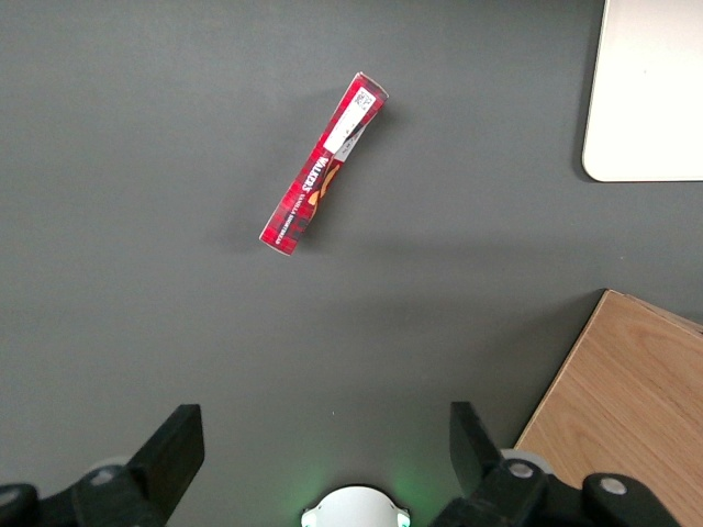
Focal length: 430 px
Query: In the wrist-mounted camera's picture, how far above or below the tool's aim does the red cookie box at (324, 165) appear? Report lengths in cm. Leave out the unit. Count down as positive.
Result: -11.3
Query: Would the red cookie box remain out ahead of the end effector after it moves 20 centimetres forward?
Result: yes
